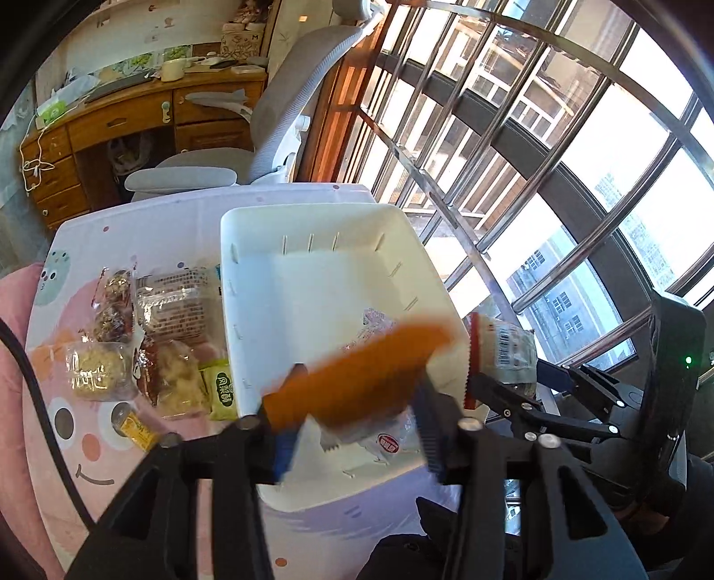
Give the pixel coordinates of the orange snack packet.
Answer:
(357, 379)

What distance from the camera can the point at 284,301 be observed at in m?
0.35

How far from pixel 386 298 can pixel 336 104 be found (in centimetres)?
64.5

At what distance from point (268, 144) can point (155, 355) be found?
0.46 metres

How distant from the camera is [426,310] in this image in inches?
13.79

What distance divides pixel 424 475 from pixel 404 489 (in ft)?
0.10

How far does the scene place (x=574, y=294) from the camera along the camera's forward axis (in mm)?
286

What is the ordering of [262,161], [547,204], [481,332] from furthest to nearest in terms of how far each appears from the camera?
1. [262,161]
2. [547,204]
3. [481,332]

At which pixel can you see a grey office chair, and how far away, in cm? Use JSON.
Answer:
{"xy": [277, 116], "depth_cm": 45.1}

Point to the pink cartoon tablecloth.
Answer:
(80, 446)

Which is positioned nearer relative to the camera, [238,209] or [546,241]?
[238,209]

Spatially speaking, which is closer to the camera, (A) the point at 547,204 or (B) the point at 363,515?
(B) the point at 363,515

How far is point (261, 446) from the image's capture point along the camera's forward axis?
69mm

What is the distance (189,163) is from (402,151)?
0.70 meters

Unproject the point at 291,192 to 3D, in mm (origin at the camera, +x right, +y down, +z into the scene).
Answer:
(-117, -201, 464)

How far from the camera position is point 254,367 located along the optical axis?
11.47 inches

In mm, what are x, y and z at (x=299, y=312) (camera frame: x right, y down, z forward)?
(-72, 12, 346)

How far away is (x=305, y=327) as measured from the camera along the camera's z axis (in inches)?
13.27

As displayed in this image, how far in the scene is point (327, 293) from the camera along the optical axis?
0.37 m

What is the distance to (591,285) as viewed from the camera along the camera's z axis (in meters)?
0.26

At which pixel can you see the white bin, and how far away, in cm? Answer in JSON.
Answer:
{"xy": [313, 286], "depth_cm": 37.1}

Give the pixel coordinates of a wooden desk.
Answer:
[112, 130]
